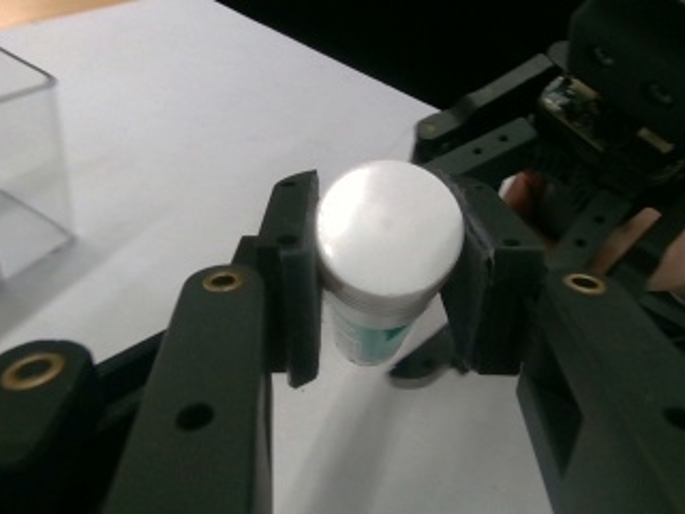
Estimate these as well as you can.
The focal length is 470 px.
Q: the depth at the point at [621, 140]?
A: 149 mm, roughly.
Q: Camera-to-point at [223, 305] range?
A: 72 mm or so.
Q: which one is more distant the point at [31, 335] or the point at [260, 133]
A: My answer is the point at [260, 133].
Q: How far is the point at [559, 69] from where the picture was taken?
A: 169 mm or so.
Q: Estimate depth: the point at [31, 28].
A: The point at [31, 28] sits about 371 mm away.
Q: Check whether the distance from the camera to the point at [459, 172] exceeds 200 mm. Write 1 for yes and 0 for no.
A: 0
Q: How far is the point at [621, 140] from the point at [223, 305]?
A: I get 141 mm.
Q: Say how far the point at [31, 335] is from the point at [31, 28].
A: I get 301 mm.
